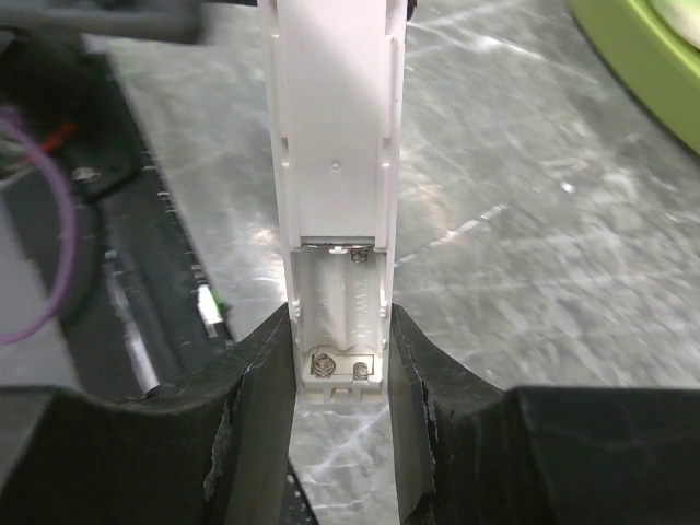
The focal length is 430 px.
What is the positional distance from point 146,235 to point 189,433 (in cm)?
30.9

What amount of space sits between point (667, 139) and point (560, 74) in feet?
0.276

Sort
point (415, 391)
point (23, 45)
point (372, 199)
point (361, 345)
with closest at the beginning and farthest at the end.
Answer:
point (415, 391)
point (372, 199)
point (361, 345)
point (23, 45)

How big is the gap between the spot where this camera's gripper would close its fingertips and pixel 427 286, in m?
0.156

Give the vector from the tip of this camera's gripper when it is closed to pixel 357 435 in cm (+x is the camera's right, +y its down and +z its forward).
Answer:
(0.5, 10.0, 13.9)

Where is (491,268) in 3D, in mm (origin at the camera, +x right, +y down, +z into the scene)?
(91, 6, 292)

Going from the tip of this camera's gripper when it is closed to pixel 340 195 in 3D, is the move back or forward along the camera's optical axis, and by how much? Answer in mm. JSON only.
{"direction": "back", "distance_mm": 33}

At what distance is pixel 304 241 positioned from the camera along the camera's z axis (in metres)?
0.123

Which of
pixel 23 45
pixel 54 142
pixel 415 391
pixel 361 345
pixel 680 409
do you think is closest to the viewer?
pixel 680 409

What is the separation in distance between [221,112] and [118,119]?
0.085 meters

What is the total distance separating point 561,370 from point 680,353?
0.243ft

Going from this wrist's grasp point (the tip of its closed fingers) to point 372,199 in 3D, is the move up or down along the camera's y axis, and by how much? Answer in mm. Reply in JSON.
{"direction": "up", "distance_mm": 35}

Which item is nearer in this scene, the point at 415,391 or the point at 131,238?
the point at 415,391

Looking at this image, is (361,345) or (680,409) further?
(361,345)

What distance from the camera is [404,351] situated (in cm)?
9.9

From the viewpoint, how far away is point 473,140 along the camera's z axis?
305 millimetres

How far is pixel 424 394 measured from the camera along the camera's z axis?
7.3 cm

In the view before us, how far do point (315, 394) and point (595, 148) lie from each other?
26.2 centimetres

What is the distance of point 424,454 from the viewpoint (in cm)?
6.2

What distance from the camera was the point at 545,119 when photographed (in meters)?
0.301

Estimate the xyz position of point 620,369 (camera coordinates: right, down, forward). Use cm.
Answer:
(16.8, 7.0, 27.3)

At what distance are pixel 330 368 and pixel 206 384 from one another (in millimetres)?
67

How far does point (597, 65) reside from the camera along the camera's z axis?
0.987 feet

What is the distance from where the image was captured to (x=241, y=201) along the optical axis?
0.322m

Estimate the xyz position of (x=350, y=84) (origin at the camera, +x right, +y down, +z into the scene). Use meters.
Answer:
(-0.002, -0.043, 0.105)

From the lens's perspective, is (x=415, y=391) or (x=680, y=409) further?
(x=415, y=391)

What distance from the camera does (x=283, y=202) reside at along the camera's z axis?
0.117 meters
